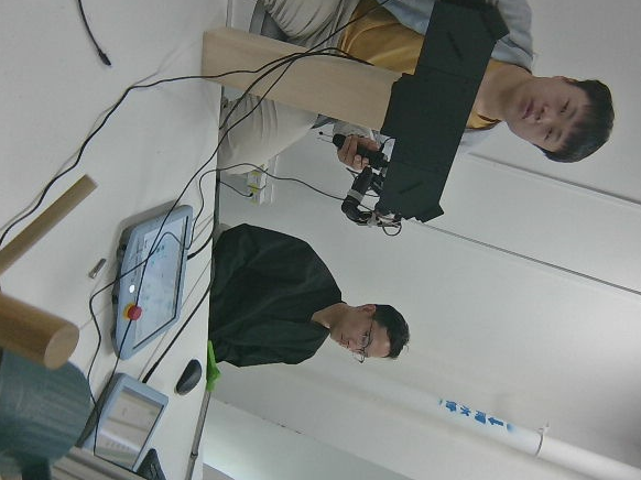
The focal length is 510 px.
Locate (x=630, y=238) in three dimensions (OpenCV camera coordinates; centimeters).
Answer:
(141.7, -0.7, 230.2)

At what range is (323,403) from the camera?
283.6 cm

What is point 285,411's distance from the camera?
282.9 centimetres

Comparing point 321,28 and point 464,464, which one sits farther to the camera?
point 464,464

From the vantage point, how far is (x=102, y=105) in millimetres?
817

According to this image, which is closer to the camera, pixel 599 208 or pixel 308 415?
pixel 599 208

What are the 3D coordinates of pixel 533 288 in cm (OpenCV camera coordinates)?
(108.2, 24.9, 257.5)

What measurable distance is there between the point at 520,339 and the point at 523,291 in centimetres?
31.1

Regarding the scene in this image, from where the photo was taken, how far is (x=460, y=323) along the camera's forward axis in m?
2.815

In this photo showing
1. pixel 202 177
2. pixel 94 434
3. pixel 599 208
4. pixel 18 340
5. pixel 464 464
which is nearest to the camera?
pixel 18 340

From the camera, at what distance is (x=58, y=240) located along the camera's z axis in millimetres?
824

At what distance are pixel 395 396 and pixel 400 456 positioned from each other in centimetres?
30.1

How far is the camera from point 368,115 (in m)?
0.989

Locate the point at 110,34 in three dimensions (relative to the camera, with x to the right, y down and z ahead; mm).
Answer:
(-320, -313, 782)

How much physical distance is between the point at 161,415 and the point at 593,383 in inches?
92.48

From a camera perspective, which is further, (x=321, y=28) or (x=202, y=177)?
(x=321, y=28)

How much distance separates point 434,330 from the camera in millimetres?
2897

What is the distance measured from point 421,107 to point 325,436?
2247 millimetres

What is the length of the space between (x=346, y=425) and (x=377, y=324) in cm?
118.3

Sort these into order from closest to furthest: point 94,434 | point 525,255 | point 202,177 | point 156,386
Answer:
point 94,434
point 202,177
point 156,386
point 525,255

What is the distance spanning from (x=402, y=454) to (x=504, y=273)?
3.598 feet

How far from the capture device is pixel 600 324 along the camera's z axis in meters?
2.546

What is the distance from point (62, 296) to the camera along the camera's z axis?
877mm
